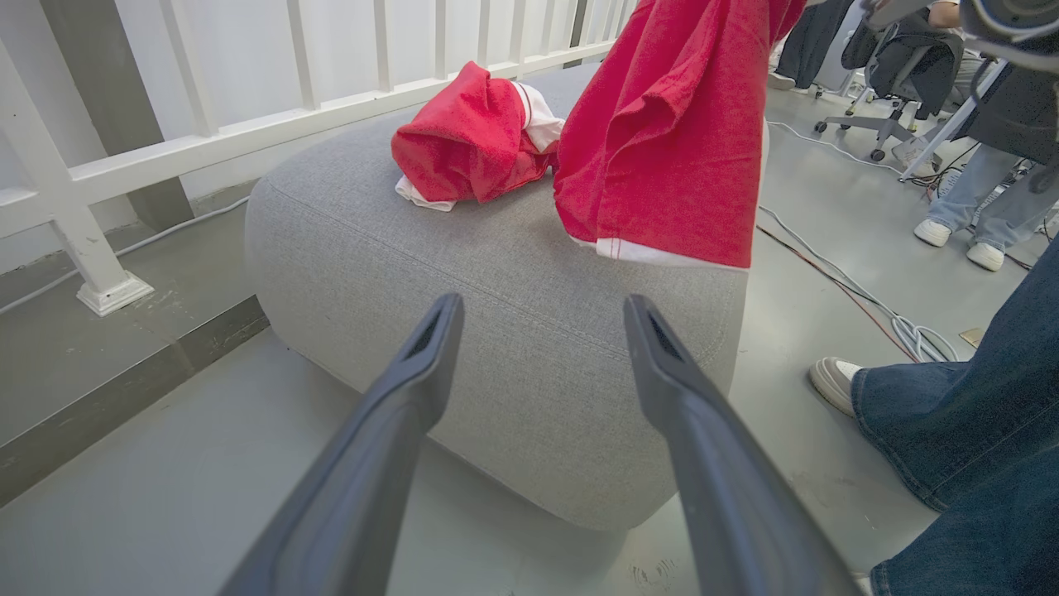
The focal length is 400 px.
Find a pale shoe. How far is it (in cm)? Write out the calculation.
Pixel: (831, 384)
Opposite edges: (830, 403), (837, 358)
Span in pixels = sqrt((837 - 830)^2 + (403 - 358)^2) = 46 px
True span: about 8.7 cm
Distance = focal length * true span / span in pixels = 400 * 8.7 / 46 = 75.7 cm
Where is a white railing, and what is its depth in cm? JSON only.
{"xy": [208, 141], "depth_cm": 59.5}
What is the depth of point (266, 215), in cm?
41.5
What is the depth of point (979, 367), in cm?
43.3
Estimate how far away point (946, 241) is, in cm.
144.9
